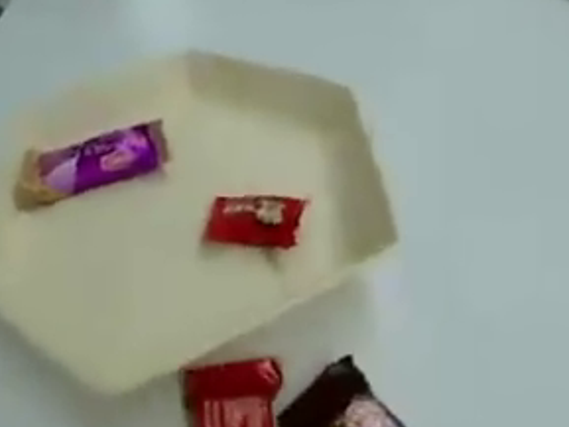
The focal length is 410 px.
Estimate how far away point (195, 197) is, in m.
0.206
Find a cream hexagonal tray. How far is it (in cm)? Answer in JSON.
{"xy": [107, 278], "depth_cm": 18.1}
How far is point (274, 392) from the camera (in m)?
0.137
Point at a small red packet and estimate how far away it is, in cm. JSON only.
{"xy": [258, 219], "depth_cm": 17.7}
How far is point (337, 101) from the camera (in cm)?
20.9
